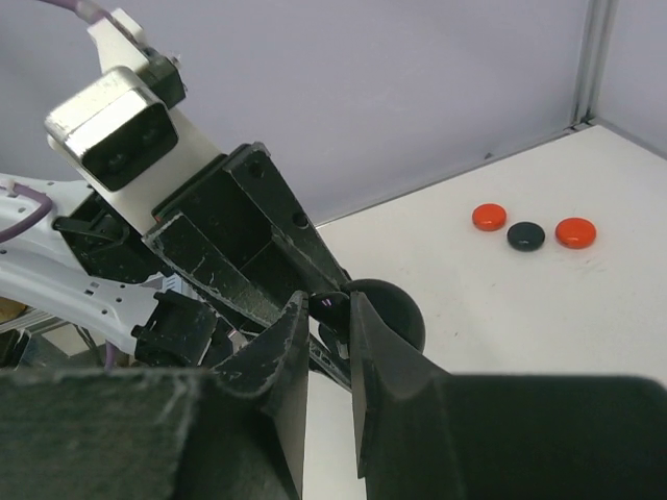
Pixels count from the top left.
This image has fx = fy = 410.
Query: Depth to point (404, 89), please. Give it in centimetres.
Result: 68.0 centimetres
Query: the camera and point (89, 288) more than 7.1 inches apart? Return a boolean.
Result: True
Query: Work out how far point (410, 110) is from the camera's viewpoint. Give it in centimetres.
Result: 71.0 centimetres
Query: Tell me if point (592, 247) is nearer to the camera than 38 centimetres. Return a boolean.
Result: False
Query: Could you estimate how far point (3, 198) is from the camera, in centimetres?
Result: 31.8 centimetres
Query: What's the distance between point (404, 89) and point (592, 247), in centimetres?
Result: 37.9 centimetres
